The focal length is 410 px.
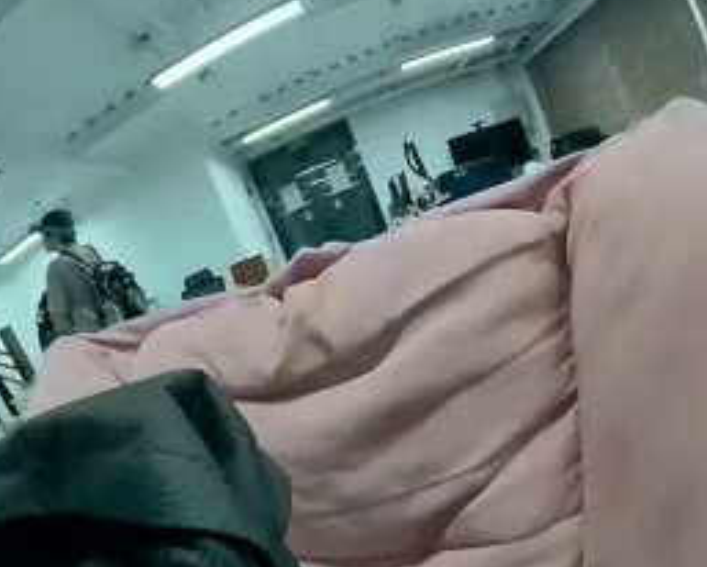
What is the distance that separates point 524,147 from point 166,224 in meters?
4.841

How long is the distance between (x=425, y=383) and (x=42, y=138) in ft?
14.713

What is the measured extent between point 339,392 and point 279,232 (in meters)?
6.047

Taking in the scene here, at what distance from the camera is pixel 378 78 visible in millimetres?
5651

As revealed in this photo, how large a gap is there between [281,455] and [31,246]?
511.2 cm

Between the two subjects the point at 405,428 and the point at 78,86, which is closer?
the point at 405,428

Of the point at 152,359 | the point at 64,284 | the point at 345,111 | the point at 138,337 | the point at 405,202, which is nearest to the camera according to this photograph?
the point at 152,359

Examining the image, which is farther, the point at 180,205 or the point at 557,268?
the point at 180,205

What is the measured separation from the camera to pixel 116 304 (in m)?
2.062

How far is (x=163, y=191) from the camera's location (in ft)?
15.696

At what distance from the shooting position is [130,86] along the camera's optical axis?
364.3 cm

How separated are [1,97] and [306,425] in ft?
12.081

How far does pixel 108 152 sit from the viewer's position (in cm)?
427.6

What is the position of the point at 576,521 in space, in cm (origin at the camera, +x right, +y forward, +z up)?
(14.9, 23.3, -13.2)

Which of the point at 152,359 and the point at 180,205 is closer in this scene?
the point at 152,359

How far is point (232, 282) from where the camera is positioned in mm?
4981

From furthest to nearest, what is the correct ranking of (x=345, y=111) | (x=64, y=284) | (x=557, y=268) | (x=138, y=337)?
1. (x=345, y=111)
2. (x=64, y=284)
3. (x=138, y=337)
4. (x=557, y=268)

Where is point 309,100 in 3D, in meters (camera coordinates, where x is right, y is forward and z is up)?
(-0.452, 5.485, 2.308)

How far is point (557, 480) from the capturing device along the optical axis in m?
0.245

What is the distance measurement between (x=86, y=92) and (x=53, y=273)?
7.353ft

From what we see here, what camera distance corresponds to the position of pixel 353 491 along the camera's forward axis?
0.273 metres

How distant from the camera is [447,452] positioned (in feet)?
0.869

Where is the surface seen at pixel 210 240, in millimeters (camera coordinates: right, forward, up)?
(-1649, 4940, 568)
